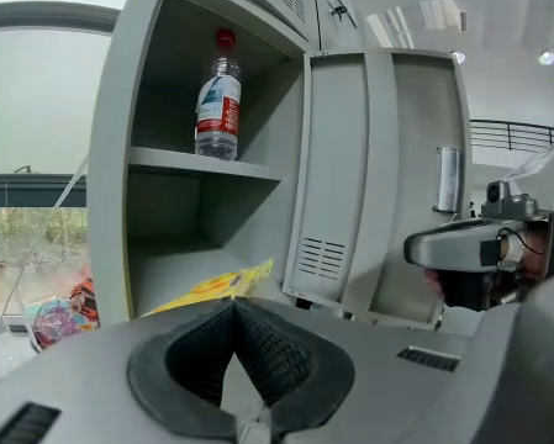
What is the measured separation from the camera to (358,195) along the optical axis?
28.1 cm

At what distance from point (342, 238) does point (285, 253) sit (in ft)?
0.349

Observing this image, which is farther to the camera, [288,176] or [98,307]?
[288,176]

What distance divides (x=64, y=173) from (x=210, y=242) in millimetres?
724

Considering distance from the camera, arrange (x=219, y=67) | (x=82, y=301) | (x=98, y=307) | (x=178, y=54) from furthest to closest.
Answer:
(x=82, y=301), (x=178, y=54), (x=219, y=67), (x=98, y=307)

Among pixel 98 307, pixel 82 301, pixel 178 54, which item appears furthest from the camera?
pixel 82 301

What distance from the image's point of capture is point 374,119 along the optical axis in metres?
0.250

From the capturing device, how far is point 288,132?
1.085 ft

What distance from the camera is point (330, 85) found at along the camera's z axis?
0.271 m

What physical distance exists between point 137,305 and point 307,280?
272 millimetres

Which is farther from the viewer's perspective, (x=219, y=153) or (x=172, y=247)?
(x=172, y=247)

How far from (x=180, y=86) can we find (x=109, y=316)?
54.3 cm

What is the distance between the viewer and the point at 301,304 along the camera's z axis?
36.1 cm

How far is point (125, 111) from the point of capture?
10.5 centimetres

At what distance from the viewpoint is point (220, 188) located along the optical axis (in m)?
0.498

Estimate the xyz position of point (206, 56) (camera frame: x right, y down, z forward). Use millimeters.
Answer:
(-121, -332, 272)

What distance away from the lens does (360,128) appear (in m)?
0.265

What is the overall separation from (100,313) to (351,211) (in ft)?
1.119

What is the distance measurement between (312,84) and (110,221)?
0.355m

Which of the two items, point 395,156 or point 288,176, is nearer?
point 395,156

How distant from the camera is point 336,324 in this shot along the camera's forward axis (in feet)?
0.233

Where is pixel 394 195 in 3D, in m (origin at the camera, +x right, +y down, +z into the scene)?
(0.166, -0.035, 0.253)

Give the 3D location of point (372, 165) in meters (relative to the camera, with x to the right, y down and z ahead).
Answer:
(0.140, -0.078, 0.261)
